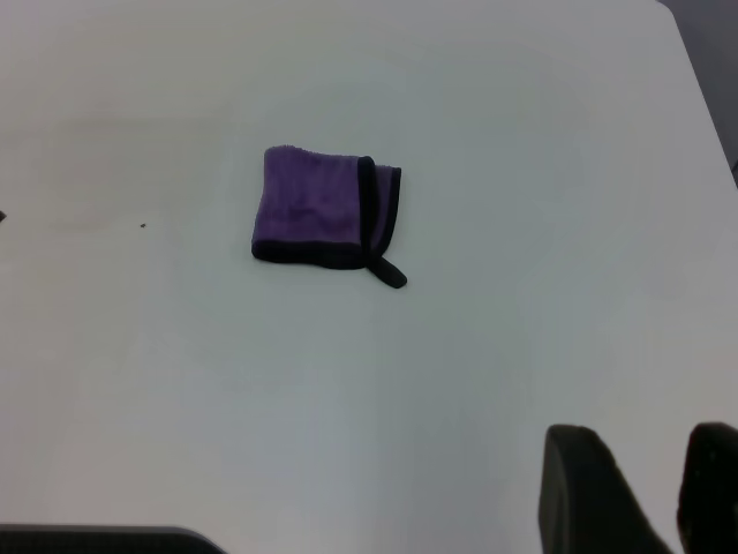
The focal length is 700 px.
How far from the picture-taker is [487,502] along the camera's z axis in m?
0.47

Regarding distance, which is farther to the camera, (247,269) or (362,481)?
(247,269)

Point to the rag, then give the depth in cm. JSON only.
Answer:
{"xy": [325, 209], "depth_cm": 58.1}

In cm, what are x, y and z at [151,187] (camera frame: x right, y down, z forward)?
(-18.2, -8.2, 60.8)

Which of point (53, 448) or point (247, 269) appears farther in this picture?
point (247, 269)

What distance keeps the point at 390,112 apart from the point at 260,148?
12.8 cm

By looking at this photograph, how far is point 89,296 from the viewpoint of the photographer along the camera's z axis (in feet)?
1.80

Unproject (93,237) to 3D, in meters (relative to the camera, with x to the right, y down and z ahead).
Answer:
(-0.220, -0.038, 0.579)

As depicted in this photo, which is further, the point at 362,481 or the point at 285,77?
the point at 285,77

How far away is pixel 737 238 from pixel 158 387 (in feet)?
1.58

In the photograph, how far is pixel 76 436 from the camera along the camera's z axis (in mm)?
488

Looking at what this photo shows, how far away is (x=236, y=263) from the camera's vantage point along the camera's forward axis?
56.8 centimetres

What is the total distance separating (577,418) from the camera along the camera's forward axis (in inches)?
19.82

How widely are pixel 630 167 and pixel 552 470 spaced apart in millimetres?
574

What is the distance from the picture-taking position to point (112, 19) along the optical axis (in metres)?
0.73

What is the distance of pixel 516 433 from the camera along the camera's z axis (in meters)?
0.50

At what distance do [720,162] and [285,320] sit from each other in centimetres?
41.7

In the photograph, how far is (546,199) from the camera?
61.1 centimetres
